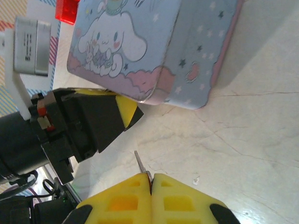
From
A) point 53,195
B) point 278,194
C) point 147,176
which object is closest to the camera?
point 147,176

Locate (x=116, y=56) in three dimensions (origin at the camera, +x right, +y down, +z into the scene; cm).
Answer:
(-2.7, -4.7, 15.8)

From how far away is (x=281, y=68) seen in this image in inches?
5.58

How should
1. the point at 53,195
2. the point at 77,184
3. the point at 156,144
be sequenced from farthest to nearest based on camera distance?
the point at 53,195, the point at 77,184, the point at 156,144

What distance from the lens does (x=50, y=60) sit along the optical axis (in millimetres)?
600

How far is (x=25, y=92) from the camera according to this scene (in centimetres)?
15.0

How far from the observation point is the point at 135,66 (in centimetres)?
13.9

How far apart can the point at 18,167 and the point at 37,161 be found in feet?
0.04

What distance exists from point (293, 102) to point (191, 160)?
0.333ft

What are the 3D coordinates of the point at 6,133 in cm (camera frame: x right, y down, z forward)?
(-11.5, 1.7, 15.0)

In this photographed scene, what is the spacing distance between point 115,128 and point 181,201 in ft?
0.40

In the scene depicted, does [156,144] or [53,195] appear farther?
[53,195]

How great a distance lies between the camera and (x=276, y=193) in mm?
140

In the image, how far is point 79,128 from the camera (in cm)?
17.1

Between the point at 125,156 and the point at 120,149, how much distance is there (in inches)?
0.62

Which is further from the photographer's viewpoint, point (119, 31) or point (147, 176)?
point (119, 31)

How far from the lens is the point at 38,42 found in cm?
14.2

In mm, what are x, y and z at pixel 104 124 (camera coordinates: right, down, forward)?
(-42, 12, 178)

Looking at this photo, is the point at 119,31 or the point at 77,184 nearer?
the point at 119,31

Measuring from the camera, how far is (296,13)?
0.14 metres

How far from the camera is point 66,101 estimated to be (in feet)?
0.53

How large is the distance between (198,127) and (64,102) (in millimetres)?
128

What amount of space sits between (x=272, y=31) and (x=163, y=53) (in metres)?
0.10
